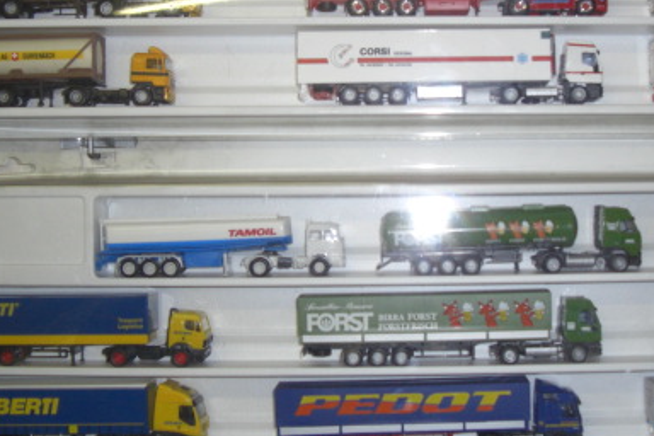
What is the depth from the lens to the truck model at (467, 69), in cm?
73.9
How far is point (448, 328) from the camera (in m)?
0.715
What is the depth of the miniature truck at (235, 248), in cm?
73.2
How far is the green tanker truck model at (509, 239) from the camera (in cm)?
74.1
